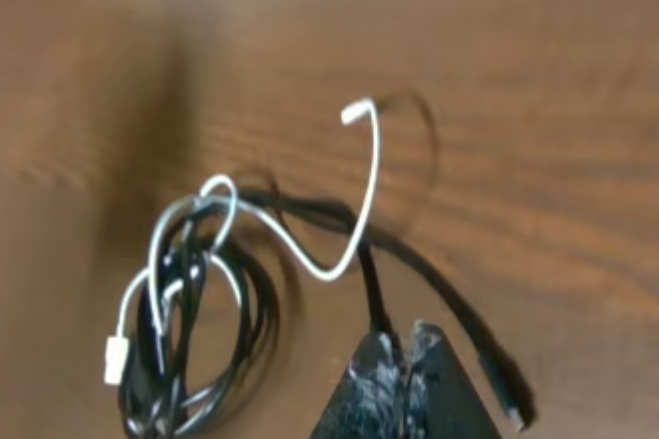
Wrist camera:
**Teleop check — nudging the hand 0.5 m forward, would it still be short of the white plug at (118,344)? True or false?**
False

**Which side of the fingers is the white plug at (118,344) on, and how far over?**
Left 0.163 m

